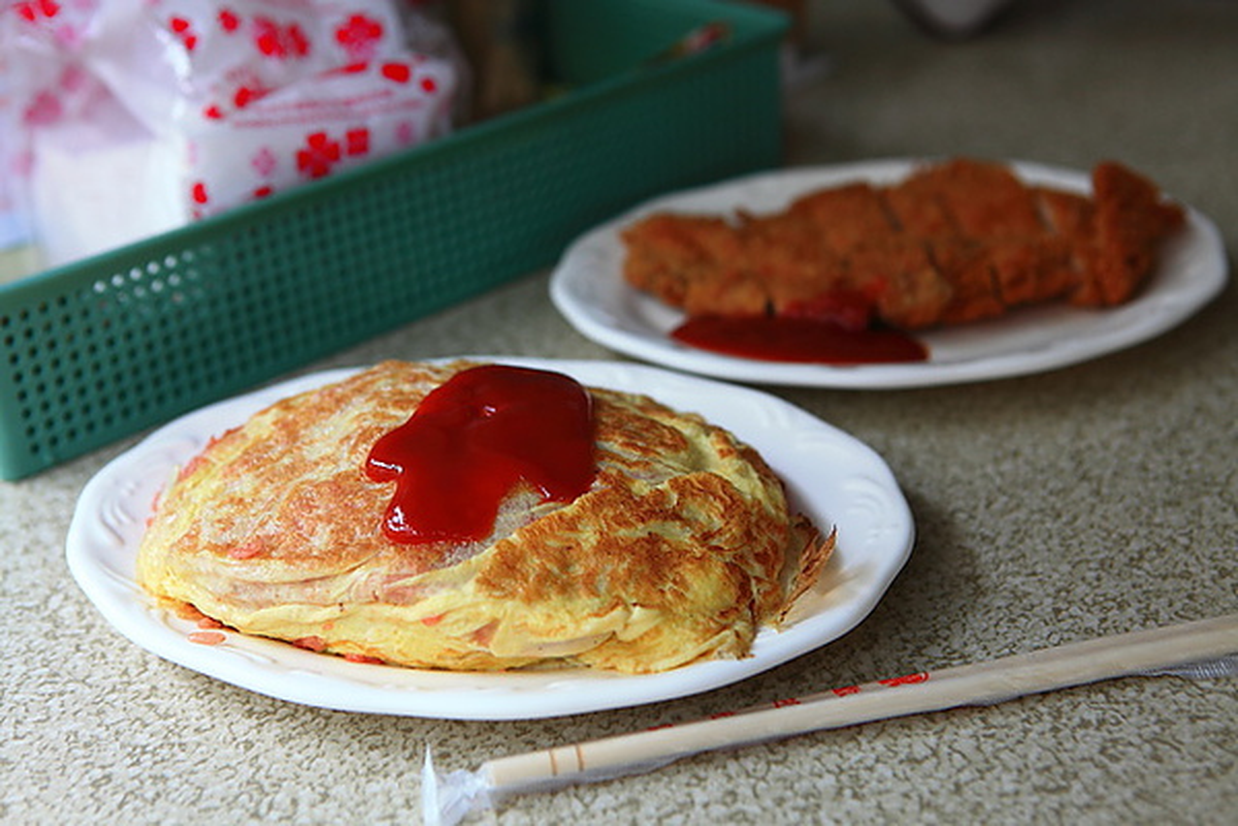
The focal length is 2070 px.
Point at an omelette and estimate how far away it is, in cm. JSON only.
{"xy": [471, 554], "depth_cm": 57.6}
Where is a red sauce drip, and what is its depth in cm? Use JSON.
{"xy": [799, 339], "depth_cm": 75.7}
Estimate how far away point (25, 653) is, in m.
0.627
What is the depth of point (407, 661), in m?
0.572
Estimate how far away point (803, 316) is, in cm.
77.1
